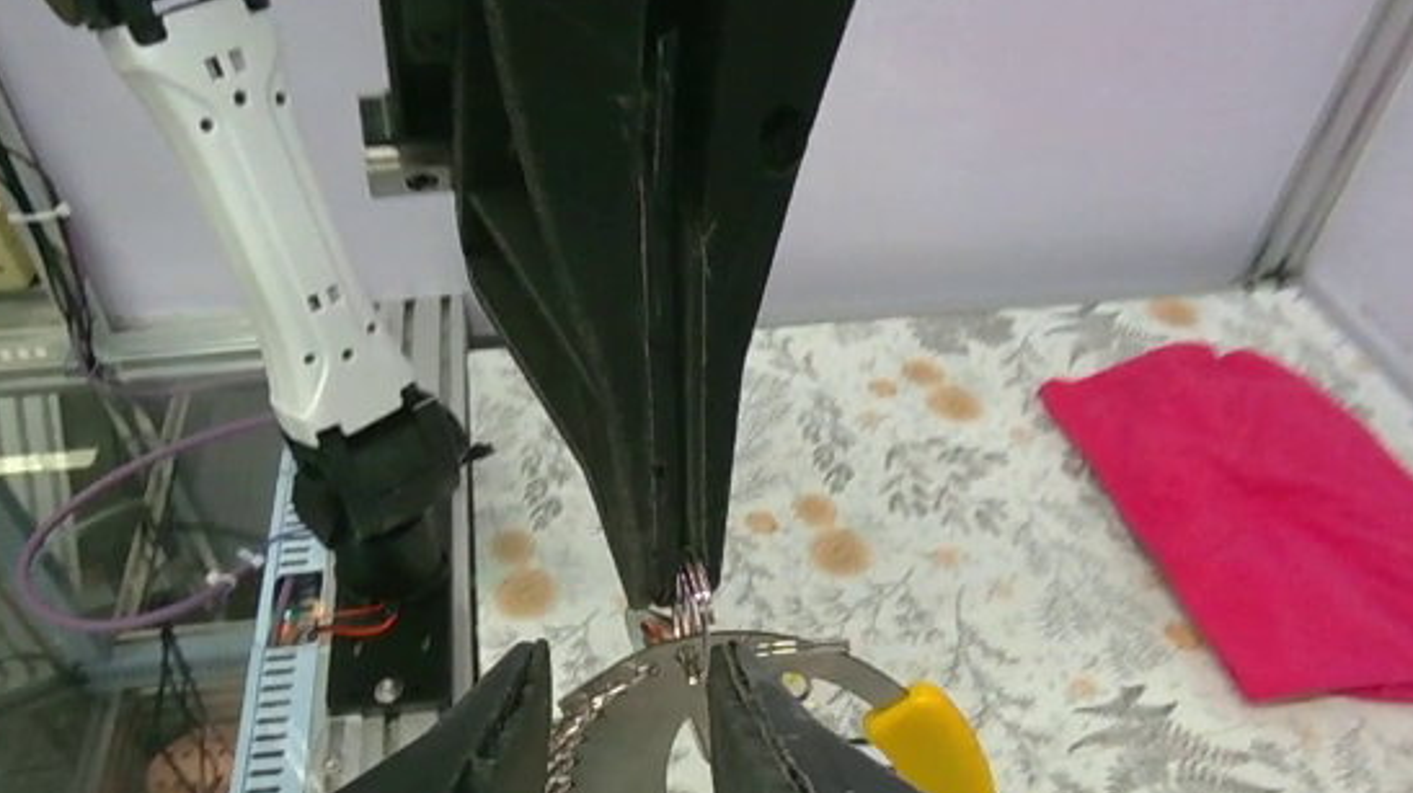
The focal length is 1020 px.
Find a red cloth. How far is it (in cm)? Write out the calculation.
Pixel: (1303, 548)
Opposite edges: (1169, 347), (1411, 701)
Span in the image = sqrt((1411 - 1169)^2 + (701 - 347)^2) = 429 px
True span ≈ 28.9 cm
Depth = focal length * true span / span in the image = 1020 * 28.9 / 429 = 68.7 cm
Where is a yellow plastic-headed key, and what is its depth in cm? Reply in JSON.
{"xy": [923, 729], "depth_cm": 19.0}
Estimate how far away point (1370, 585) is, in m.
0.613
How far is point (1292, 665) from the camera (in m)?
0.569
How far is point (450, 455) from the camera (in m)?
0.544
